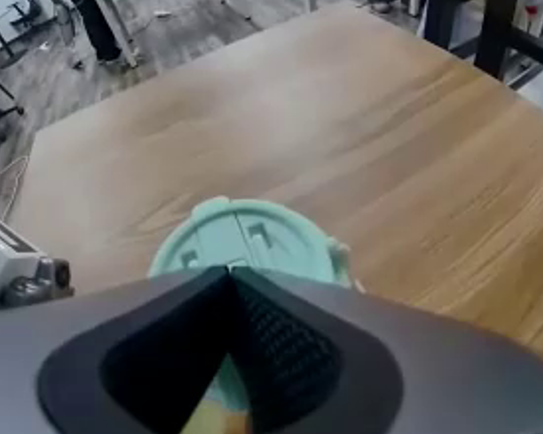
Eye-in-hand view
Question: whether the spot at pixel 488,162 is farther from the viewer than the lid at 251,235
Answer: Yes

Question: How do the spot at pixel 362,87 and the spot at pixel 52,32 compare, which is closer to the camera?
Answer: The spot at pixel 362,87

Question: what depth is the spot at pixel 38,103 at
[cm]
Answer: Around 217.0 cm

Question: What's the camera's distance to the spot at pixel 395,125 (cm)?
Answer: Around 38.1 cm

